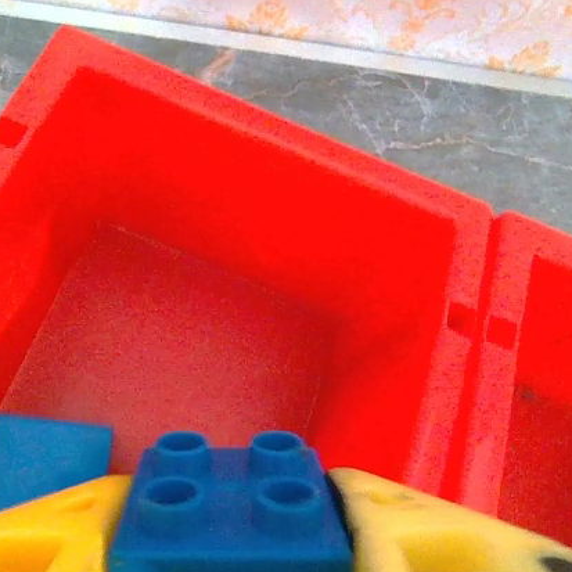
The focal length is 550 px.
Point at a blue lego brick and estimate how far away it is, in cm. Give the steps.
Location: (229, 540)
Opposite edges: (117, 531), (345, 531)
Size in pixels = 345 - 117 = 228 px
Actual size: about 3.0 cm
Distance = focal length * actual size / size in pixels = 550 * 3.0 / 228 = 7.2 cm
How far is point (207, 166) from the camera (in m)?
0.150
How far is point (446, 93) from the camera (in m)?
0.258
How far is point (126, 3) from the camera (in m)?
0.256
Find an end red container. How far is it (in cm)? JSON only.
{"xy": [153, 256], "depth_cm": 19.8}
